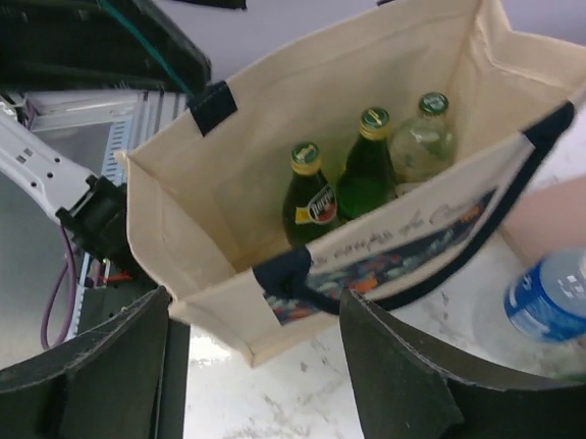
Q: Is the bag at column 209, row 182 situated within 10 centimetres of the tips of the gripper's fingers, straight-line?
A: Nope.
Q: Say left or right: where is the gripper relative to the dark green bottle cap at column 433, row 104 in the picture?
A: left
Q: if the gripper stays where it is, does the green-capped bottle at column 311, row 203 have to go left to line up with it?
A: Yep.
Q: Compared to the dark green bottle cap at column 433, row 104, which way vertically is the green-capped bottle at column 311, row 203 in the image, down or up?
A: down
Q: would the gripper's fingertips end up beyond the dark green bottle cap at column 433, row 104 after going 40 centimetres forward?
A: Yep.
